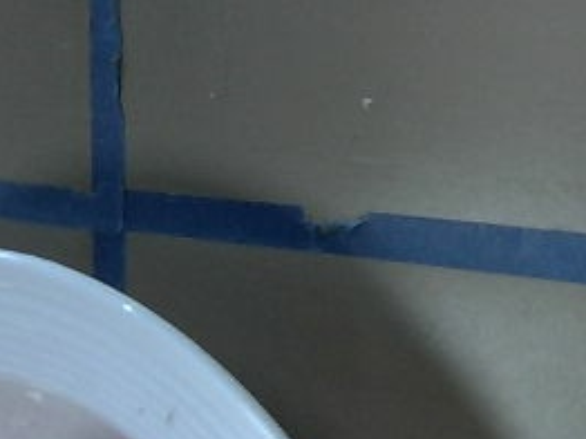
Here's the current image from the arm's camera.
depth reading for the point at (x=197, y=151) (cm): 24.0
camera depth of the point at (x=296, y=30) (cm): 22.3
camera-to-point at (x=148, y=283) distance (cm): 25.2
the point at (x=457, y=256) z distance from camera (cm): 20.7
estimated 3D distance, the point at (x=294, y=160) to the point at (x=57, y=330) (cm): 6.1
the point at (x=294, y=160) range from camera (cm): 22.6
